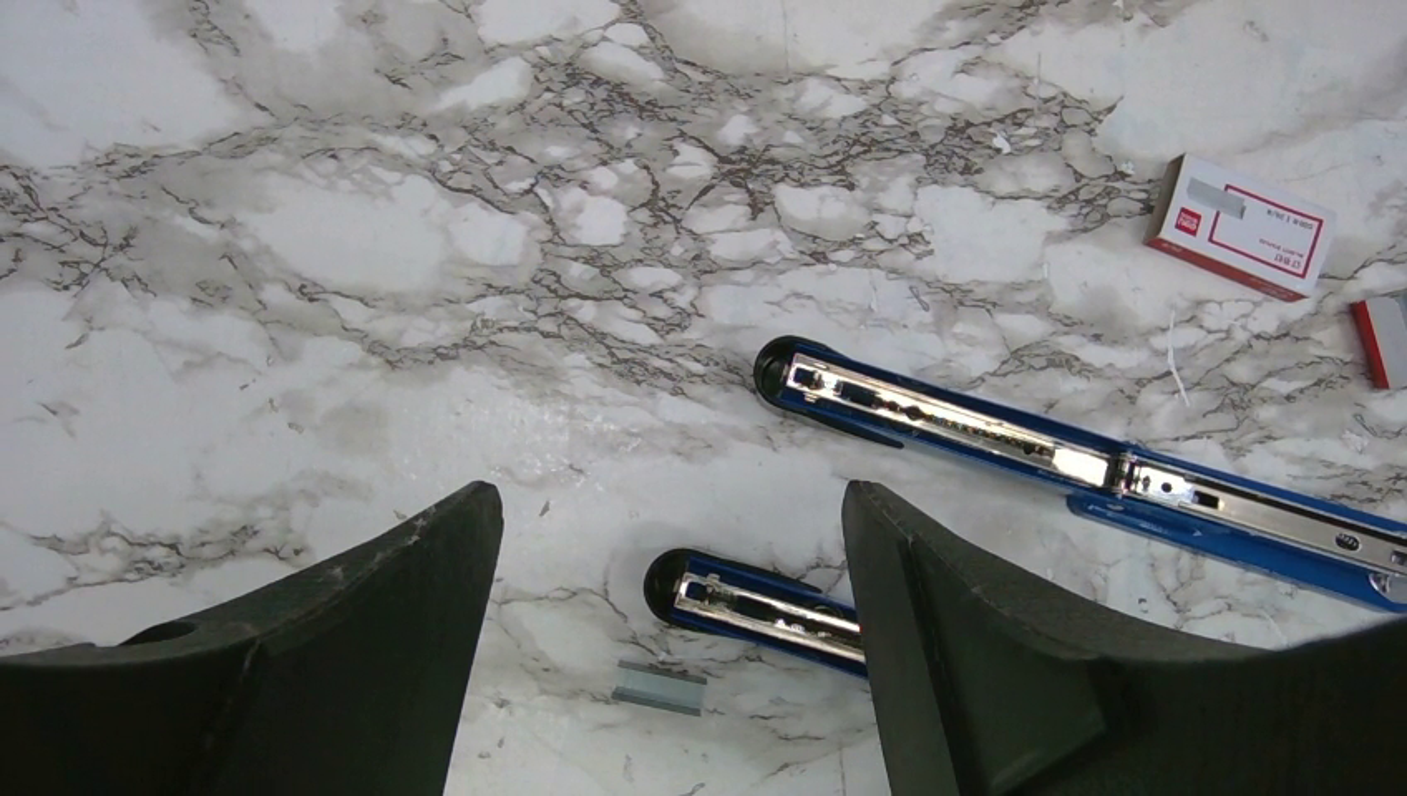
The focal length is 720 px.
For my lab report, what is the width of the box located at <1233, 224>? I need it in metres. Return JSON. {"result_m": 0.042}
The length of the box located at <1233, 224> is what? I need it in metres. Return JSON. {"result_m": 0.071}
Tell me how far into the scene the box located at <1233, 224> sits, measured from the camera. I need it in metres. Return JSON. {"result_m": 0.292}
